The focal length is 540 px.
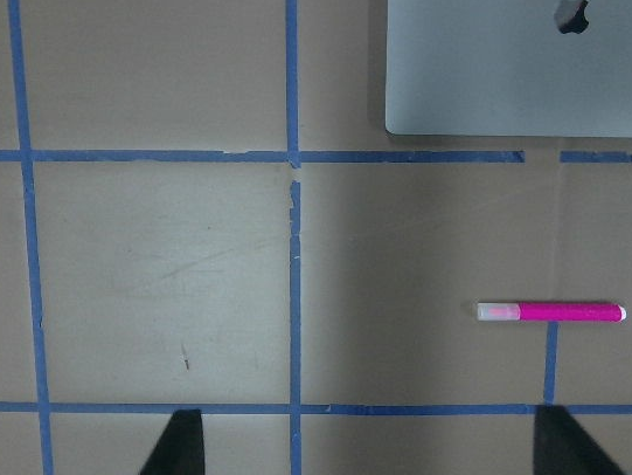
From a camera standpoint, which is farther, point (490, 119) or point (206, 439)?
point (206, 439)

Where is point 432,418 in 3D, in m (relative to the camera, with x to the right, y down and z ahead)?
(0.113, 0.174, 0.526)

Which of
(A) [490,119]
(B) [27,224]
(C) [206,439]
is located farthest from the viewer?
(C) [206,439]

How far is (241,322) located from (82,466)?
0.711 feet

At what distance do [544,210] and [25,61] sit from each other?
1.582 feet

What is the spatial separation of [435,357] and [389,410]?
0.07 metres

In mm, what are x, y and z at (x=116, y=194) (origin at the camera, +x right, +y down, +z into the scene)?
(-181, -39, 494)

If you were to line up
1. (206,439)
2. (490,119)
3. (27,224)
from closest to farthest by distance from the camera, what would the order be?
(490,119)
(27,224)
(206,439)

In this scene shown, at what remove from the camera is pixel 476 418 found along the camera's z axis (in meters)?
0.53

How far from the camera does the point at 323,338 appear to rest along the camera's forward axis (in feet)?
1.69

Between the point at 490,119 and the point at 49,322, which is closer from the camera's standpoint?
the point at 490,119

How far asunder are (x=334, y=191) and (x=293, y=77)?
106 mm

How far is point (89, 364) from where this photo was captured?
52.2 cm

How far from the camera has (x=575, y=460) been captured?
121mm

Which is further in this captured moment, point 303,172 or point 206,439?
point 206,439

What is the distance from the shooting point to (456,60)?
0.46 m

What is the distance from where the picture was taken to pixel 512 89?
0.47 m

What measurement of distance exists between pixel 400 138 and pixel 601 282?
0.758ft

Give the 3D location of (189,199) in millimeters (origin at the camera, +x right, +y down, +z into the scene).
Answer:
(-115, -35, 494)

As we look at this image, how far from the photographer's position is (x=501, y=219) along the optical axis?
1.616ft

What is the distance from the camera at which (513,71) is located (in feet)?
1.51

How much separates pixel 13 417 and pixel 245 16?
1.437ft

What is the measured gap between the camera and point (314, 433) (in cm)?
53.0
